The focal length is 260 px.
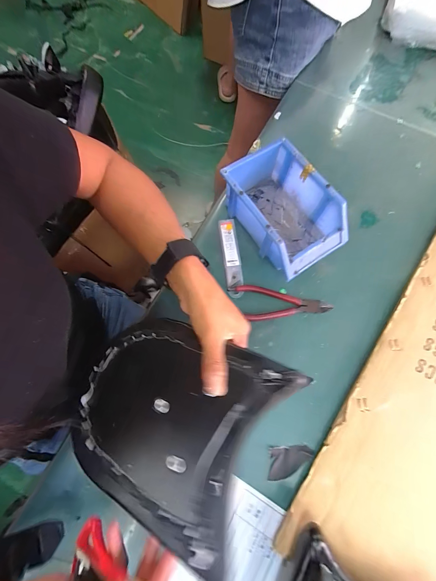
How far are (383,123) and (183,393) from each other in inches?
23.82

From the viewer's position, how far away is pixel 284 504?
1.057 feet

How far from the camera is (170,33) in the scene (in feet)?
5.380

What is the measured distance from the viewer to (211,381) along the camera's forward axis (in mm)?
255

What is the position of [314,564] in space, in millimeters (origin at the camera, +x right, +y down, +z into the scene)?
(95, 270, 259)

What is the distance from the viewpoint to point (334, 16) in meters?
0.462

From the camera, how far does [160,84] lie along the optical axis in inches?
61.86

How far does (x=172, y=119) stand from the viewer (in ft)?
4.875

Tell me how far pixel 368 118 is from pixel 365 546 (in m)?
0.676

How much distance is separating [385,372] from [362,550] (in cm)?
20.5

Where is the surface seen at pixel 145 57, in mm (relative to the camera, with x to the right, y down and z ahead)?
(-444, -1420, 1605)

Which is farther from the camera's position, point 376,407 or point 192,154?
point 192,154

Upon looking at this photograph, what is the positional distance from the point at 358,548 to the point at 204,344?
0.299m

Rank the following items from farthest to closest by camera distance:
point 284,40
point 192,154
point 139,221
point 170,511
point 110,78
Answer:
point 110,78 > point 192,154 > point 284,40 > point 139,221 > point 170,511

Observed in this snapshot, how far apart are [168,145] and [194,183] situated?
24.8 centimetres

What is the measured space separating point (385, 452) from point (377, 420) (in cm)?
3.6

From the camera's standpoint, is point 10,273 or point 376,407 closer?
point 10,273

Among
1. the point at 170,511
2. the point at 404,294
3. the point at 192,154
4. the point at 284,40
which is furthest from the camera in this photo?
the point at 192,154

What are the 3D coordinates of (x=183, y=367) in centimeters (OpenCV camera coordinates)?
(-4.6, 10.0, 34.5)

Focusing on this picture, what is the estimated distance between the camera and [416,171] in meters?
0.472

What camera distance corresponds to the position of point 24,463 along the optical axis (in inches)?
17.97

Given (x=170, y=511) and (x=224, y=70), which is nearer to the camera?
(x=170, y=511)

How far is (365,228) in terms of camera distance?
0.445 m
